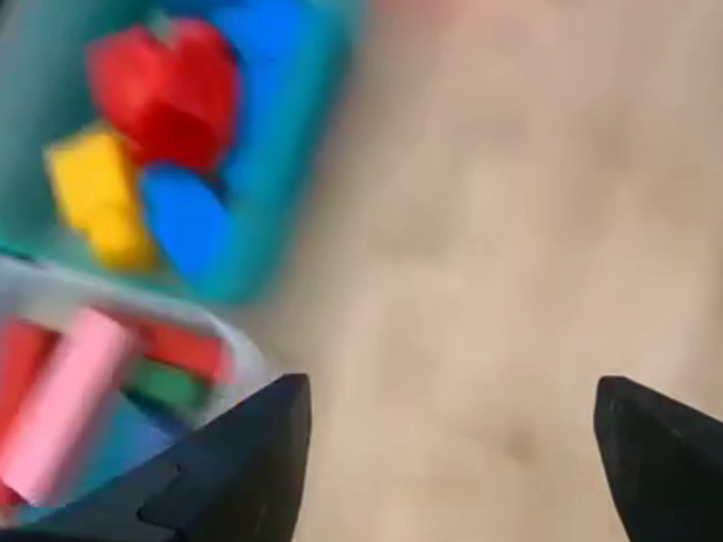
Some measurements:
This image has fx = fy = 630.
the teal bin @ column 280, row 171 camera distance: 0.26 m
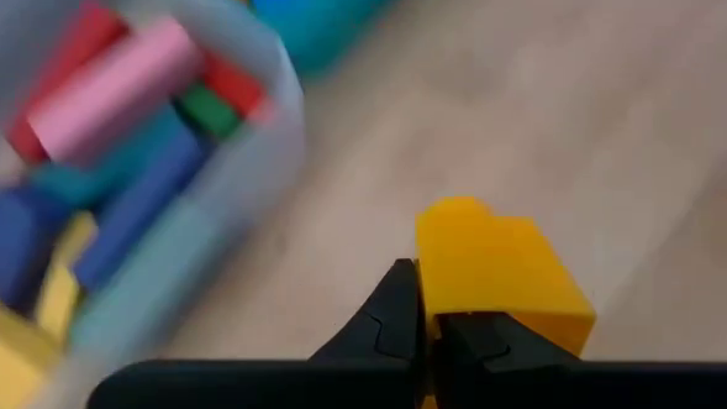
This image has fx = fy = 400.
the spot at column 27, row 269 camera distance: 0.16 m
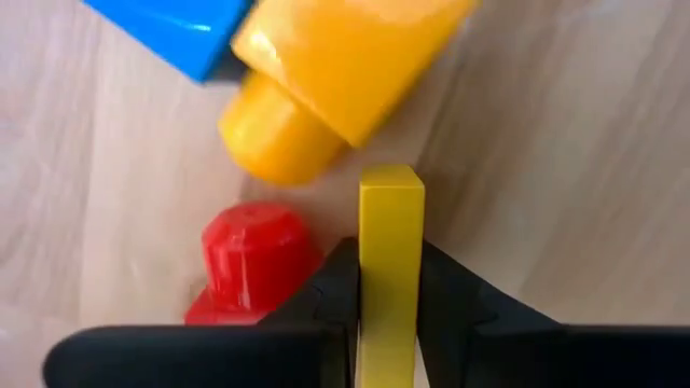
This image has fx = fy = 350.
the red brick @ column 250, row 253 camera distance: 0.09 m
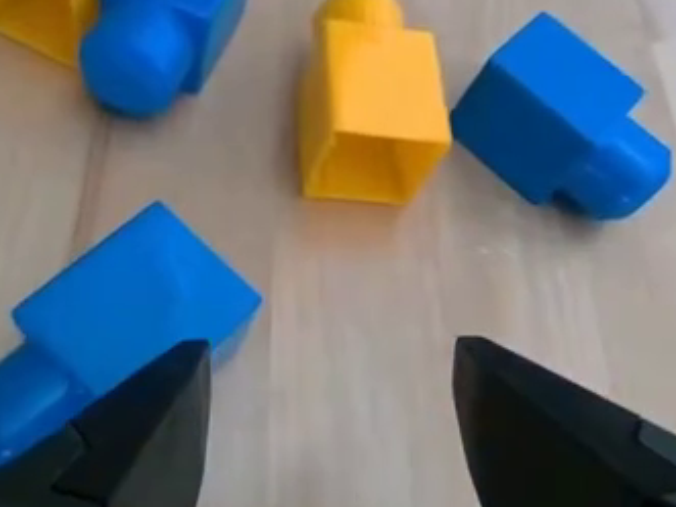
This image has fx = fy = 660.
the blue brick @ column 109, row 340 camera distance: 0.12 m
